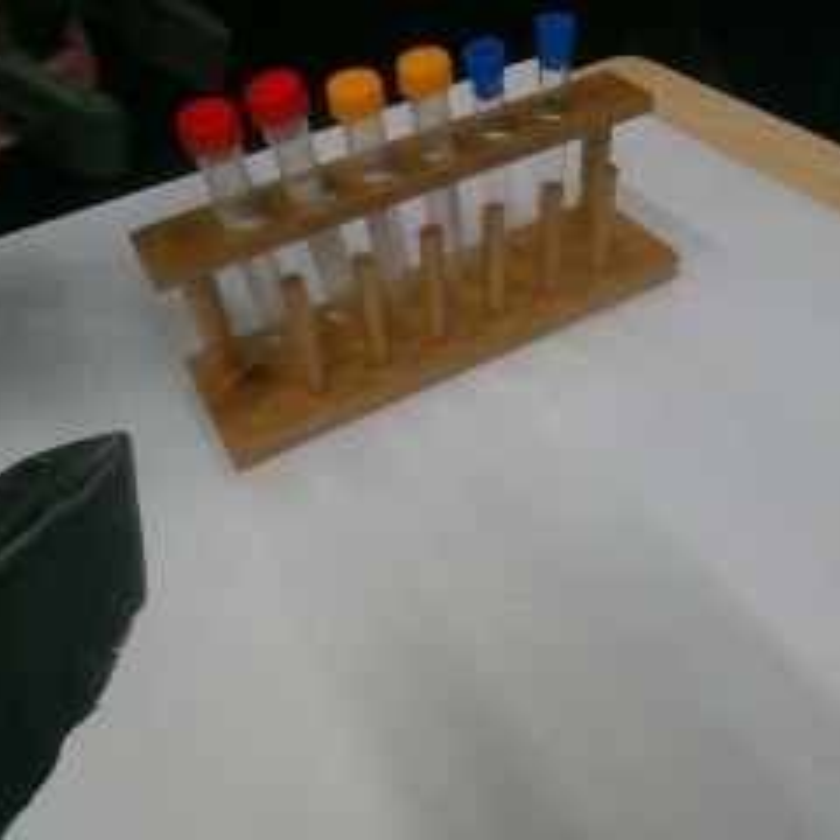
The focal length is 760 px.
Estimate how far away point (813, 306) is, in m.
0.369
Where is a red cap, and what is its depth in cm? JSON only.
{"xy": [208, 131], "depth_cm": 26.9}
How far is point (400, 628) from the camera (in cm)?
26.9
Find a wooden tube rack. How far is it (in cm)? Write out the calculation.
Pixel: (288, 386)
Endpoints: (203, 343), (614, 166)
Size in the image = sqrt((614 - 203)^2 + (343 - 166)^2) = 447 px
Real size ≈ 19.6 cm
Depth = focal length * real size / size in the image = 760 * 19.6 / 447 = 33.3 cm
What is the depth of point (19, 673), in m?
0.064
